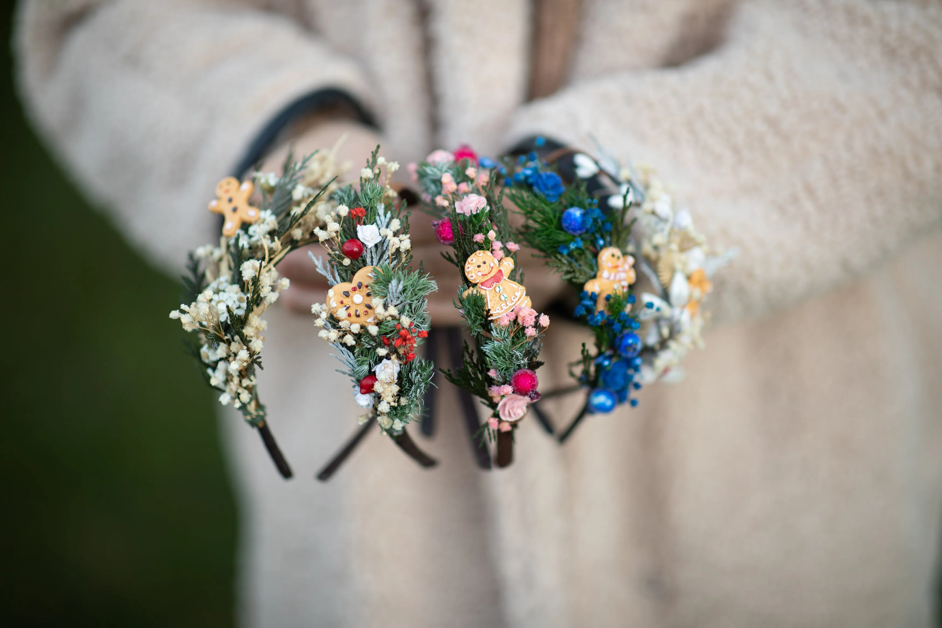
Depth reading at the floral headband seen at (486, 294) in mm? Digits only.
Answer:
259
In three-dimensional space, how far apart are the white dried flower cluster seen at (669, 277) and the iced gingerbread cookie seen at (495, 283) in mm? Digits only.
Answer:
111
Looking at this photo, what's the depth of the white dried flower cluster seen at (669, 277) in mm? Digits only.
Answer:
326
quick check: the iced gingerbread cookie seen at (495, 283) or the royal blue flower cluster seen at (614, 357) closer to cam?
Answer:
iced gingerbread cookie
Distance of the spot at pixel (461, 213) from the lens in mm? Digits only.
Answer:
268
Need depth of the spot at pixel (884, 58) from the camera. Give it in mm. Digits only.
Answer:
402
